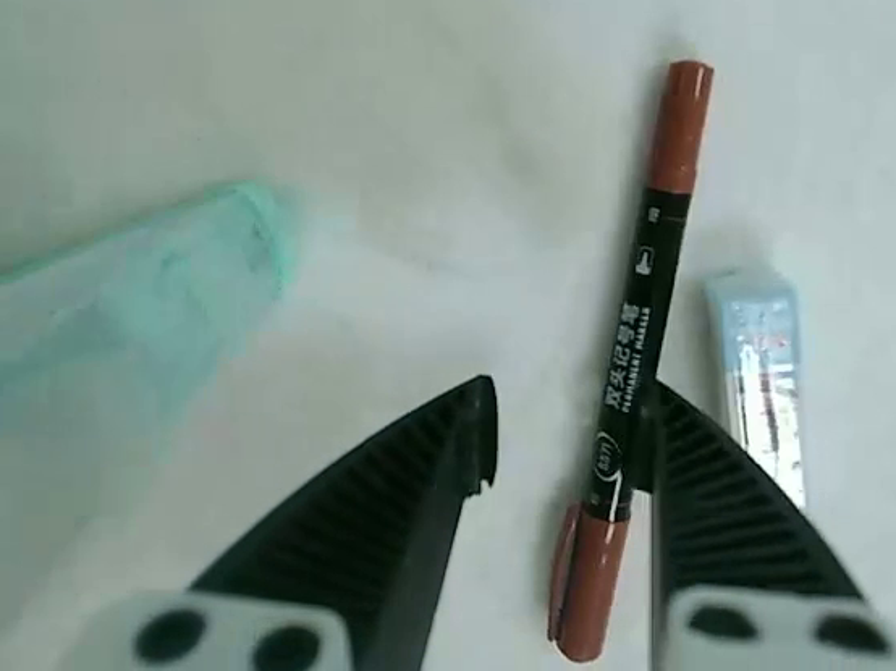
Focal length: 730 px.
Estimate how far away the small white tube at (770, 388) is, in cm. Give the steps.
Real span ≈ 1.6 cm
Opposite edges: (722, 393), (798, 386)
Apparent span = √((798 - 722)² + (393 - 386)²) = 76 px
Depth = focal length × real span / apparent span = 730 × 1.6 / 76 = 15.4 cm
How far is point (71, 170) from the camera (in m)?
0.141
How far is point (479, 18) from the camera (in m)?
0.135
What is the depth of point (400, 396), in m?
0.159
